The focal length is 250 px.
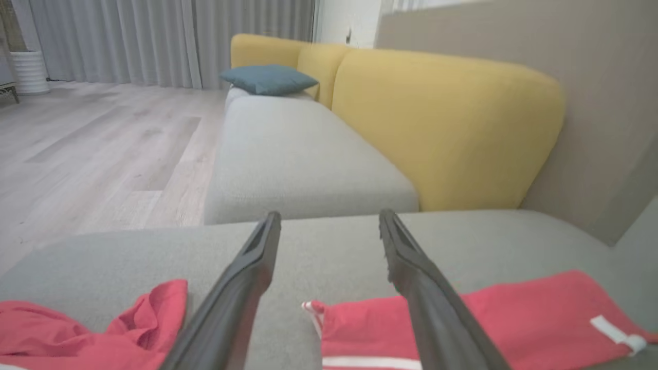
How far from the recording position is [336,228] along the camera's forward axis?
432mm

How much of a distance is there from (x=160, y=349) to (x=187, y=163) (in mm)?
1373

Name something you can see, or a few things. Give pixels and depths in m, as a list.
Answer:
- teal pillow (268, 78): 1.511 m

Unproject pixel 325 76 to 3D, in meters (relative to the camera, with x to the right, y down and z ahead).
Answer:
(-0.022, -0.785, 1.634)

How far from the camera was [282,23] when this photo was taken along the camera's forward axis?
10.212 ft

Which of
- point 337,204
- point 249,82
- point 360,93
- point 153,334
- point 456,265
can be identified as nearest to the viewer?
point 153,334

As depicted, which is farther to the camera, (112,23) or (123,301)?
(112,23)

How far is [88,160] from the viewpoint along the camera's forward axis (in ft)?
4.102

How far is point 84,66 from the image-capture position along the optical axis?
107.82 inches

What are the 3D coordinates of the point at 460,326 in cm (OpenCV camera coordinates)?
(3.1, 3.1, 5.8)

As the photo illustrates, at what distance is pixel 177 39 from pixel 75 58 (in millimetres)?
1147

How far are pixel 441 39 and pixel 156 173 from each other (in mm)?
1499

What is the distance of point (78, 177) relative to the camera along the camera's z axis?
1112 mm

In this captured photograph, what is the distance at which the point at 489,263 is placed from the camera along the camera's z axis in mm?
389

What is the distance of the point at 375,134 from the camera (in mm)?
1023

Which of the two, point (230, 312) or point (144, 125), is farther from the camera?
point (144, 125)

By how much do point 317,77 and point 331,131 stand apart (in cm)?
100.9

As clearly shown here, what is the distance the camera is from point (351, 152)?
80.4 cm
